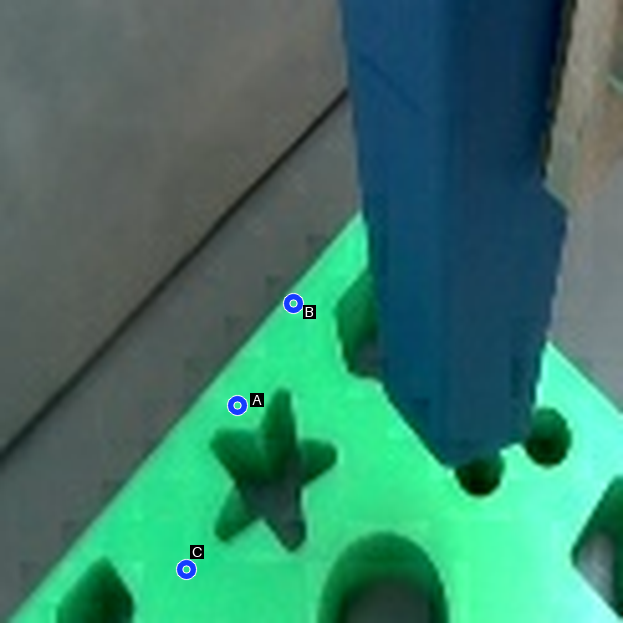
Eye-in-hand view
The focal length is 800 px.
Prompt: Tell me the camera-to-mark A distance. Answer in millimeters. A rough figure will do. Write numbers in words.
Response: three hundred seventy-eight millimetres

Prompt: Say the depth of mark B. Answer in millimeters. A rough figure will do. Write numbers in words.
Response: three hundred ninety-four millimetres

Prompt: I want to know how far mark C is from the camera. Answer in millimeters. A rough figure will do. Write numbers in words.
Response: three hundred fifty-three millimetres

